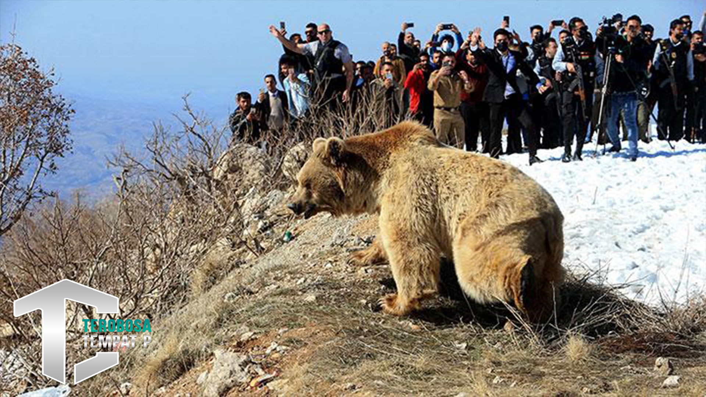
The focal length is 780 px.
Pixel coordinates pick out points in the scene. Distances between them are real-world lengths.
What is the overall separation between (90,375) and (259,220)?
631 centimetres

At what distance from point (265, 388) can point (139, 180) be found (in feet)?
23.3

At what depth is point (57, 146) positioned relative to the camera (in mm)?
24734

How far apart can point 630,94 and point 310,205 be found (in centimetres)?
1036

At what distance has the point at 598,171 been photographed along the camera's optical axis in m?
14.2

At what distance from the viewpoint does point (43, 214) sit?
435 inches

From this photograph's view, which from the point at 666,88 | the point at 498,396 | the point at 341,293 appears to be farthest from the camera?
the point at 666,88

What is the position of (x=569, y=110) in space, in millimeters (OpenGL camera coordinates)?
(4199, 1712, -15102)

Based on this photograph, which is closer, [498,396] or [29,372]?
[498,396]

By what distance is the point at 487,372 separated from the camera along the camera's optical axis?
552cm

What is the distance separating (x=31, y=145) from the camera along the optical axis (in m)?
23.5

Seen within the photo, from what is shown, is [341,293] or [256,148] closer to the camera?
[341,293]

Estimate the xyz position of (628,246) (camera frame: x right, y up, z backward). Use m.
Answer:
(3.65, -0.64, -10.29)

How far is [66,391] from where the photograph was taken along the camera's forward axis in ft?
24.9

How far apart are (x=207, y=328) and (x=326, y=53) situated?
8256mm

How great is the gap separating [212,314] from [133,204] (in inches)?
189

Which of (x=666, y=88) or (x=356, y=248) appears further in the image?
(x=666, y=88)

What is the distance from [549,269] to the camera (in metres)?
6.40

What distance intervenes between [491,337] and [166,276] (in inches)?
231

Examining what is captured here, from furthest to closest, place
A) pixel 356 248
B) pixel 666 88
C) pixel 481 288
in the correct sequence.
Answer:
pixel 666 88
pixel 356 248
pixel 481 288

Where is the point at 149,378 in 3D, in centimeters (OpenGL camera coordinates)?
(-173, -152, -658)

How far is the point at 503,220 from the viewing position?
6.19 meters

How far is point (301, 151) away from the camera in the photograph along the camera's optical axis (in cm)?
1380
